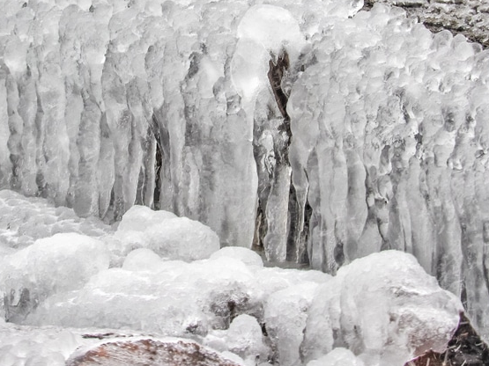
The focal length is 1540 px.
How far does the ice mound at (x=166, y=235) extend at its longest in m? Roughly is fine.
=> 0.3
what is distance of the ice mound at (x=166, y=235) to the camera
I need it in m. Roughly is fine.
=> 4.0
